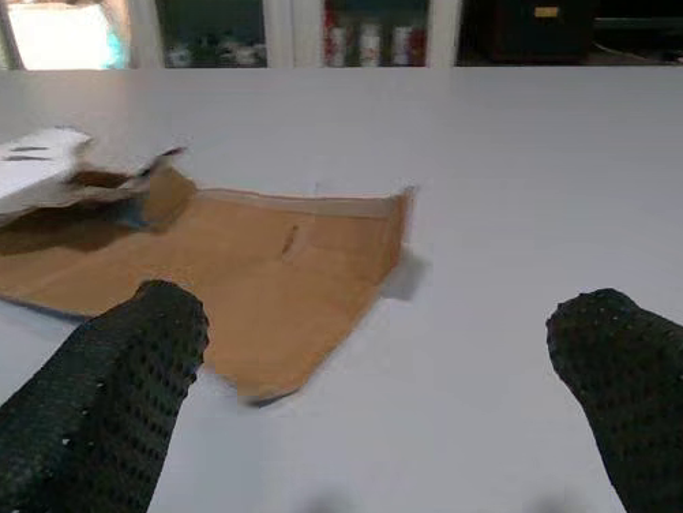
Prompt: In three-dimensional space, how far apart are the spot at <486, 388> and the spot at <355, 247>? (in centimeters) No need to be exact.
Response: 11

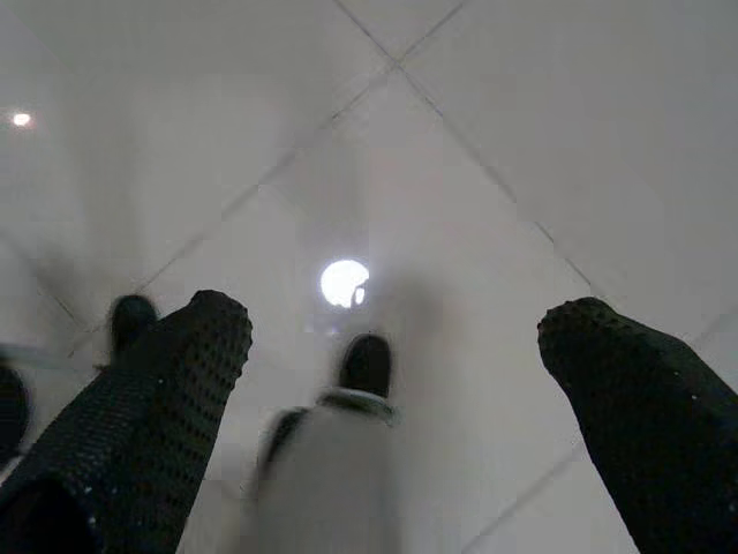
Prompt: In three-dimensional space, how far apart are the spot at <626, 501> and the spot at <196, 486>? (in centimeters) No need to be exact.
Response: 7

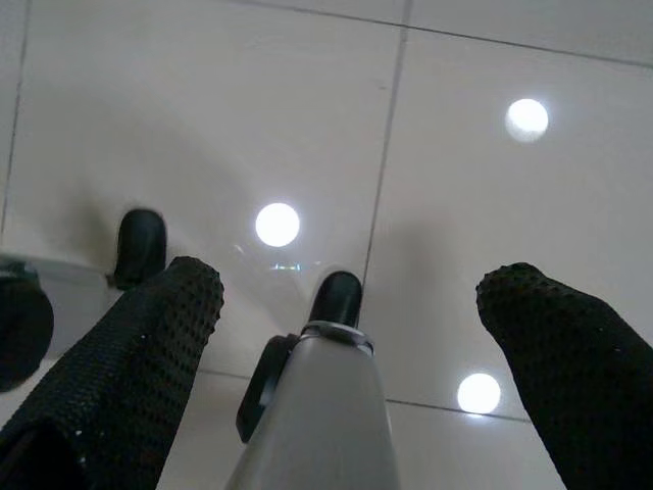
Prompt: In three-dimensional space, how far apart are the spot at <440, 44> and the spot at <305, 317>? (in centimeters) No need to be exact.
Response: 42

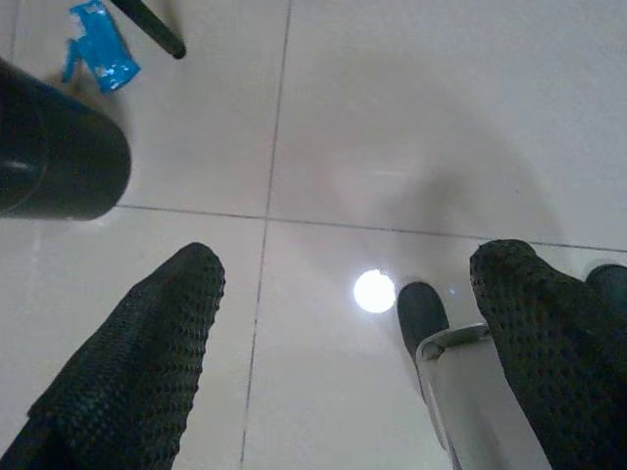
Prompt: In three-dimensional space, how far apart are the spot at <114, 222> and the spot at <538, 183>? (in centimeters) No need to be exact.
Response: 67

